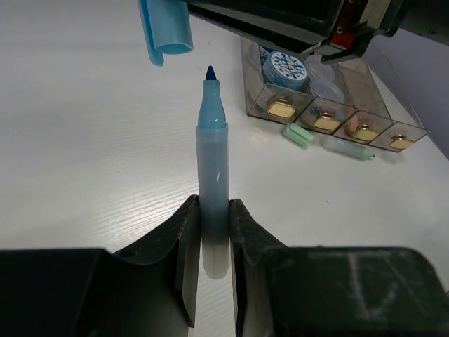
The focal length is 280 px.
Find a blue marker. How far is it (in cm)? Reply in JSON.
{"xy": [212, 126], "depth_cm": 12.2}
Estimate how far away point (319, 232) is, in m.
0.35
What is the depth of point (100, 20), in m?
0.41
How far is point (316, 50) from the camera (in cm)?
11.5
